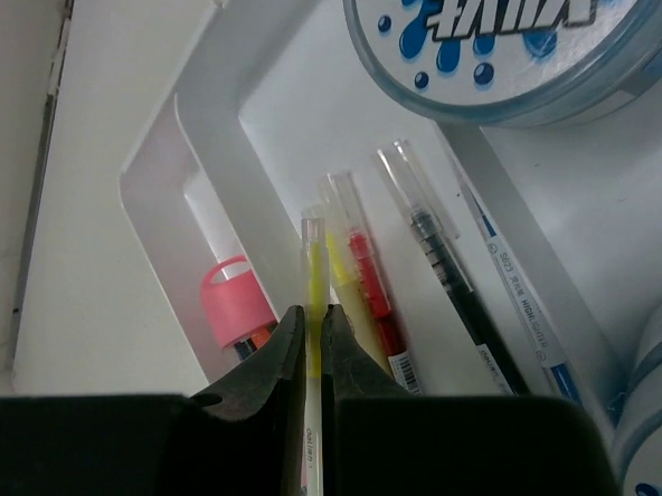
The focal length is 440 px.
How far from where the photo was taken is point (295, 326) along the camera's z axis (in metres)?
0.118

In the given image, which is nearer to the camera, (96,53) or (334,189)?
(334,189)

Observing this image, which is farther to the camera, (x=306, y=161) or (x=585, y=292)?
(x=306, y=161)

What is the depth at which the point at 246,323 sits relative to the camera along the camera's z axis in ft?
0.686

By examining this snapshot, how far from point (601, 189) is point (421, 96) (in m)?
0.079

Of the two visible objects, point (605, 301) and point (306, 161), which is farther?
point (306, 161)

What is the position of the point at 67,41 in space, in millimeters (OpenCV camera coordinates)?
(-204, -160, 343)

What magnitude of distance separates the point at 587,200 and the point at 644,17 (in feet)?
0.261

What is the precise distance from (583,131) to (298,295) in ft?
0.427

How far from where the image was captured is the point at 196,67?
185 mm

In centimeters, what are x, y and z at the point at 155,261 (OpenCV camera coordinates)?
(-9.9, 0.8, 24.9)

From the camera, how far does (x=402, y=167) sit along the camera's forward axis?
6.83 inches

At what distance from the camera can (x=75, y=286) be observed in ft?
1.479

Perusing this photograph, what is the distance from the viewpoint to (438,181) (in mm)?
166

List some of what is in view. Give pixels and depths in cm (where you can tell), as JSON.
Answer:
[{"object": "yellow pen", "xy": [314, 270]}, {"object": "black pen", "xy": [438, 247], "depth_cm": 17.0}, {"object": "blue-printed tape roll", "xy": [500, 30], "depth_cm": 7.8}, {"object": "red pen", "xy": [368, 286], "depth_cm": 19.2}]

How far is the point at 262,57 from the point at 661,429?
7.32 inches

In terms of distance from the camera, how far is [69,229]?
42.6 cm

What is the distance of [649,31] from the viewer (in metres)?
0.071
